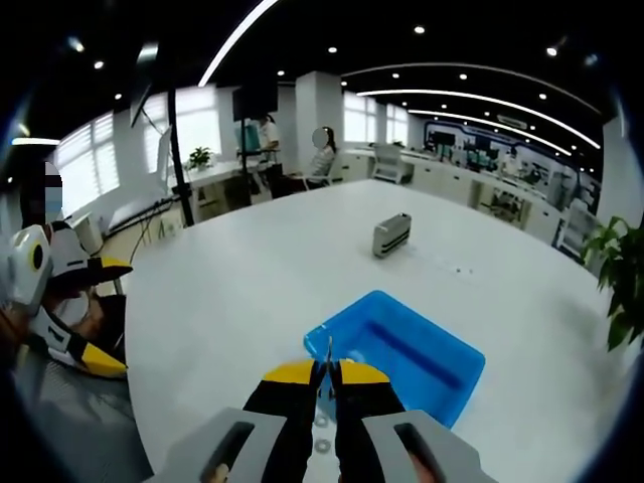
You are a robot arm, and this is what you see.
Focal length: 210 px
what depth is the spot at 320,86 at
Answer in metres. Tell me briefly.

Close to 3.08 m.

The spot at 447,371 — depth in metres? Answer in a sentence.

I'd say 0.20 m.

Give me the depth of the spot at 326,123. Answer in metres. Tell me briefly.

Depth: 3.63 m.

Using depth, how far is the spot at 326,123 from the spot at 325,335 in metres? Answer in a sentence.

The distance is about 4.40 m.

distance camera the spot at 497,204
Answer in metres. Tell me briefly.

3.04 m from the camera.

